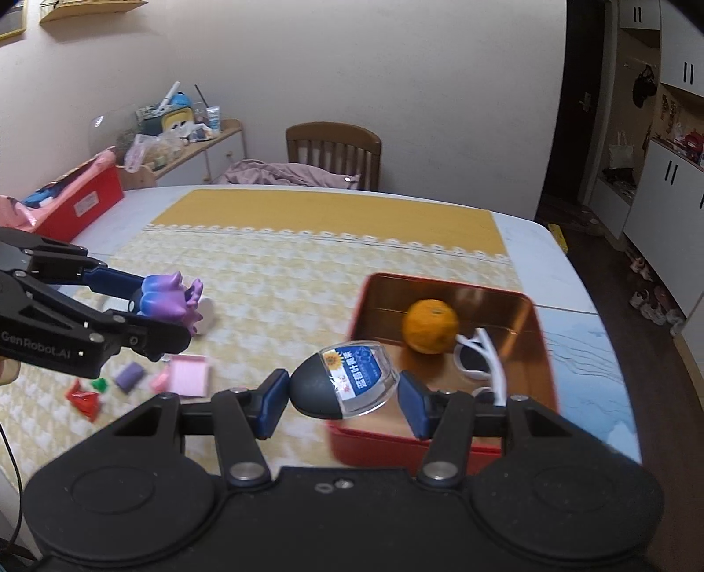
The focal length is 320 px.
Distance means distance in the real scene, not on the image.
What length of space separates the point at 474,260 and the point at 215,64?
1.314m

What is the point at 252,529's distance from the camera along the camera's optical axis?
42 millimetres

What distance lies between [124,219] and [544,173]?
57.99 inches

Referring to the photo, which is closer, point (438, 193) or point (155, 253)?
point (155, 253)

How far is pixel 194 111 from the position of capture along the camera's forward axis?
3.474ft

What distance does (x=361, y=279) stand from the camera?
0.437 m

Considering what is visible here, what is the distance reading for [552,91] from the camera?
0.877 meters

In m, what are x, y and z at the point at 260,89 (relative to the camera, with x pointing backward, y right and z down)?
(-1.105, -0.341, -0.859)

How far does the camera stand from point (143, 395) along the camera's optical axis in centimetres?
29.4

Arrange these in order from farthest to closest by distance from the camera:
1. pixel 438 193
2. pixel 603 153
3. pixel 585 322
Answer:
pixel 603 153
pixel 438 193
pixel 585 322

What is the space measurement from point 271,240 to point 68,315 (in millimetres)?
417

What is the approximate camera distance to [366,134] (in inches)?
40.29

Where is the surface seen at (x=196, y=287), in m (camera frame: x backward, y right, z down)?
(-0.187, -0.090, -0.008)

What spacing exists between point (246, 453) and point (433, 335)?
0.834 feet

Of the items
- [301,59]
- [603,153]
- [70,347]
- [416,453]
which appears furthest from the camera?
[603,153]

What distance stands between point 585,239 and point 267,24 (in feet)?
8.240

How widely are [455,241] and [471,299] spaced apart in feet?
0.660

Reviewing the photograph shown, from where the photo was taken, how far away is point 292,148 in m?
1.237

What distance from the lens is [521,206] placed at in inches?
48.34

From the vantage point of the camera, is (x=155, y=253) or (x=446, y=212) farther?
(x=446, y=212)

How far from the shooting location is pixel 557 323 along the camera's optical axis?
372 mm

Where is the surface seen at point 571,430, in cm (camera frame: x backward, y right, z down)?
(-6.4, 5.8, 3.3)

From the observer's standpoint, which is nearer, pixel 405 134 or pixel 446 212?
pixel 446 212
